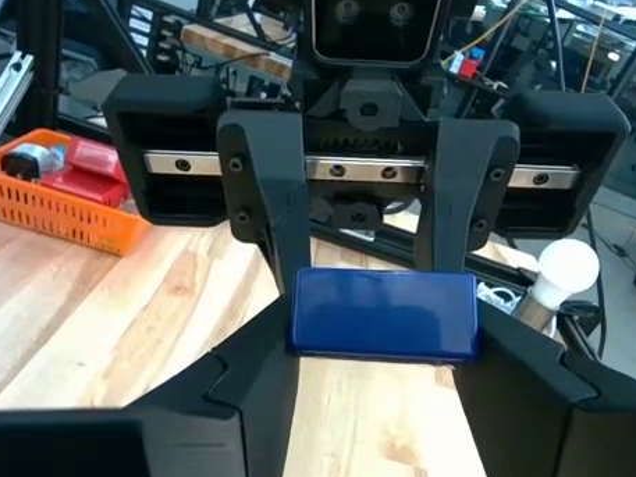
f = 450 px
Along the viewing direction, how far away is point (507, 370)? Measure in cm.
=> 7.5 cm
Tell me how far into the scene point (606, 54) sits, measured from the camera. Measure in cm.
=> 419.6 cm
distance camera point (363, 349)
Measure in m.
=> 0.093 m
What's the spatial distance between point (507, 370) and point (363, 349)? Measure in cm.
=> 2.9 cm
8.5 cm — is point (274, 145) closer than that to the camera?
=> No
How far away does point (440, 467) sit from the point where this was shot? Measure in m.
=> 0.358 m
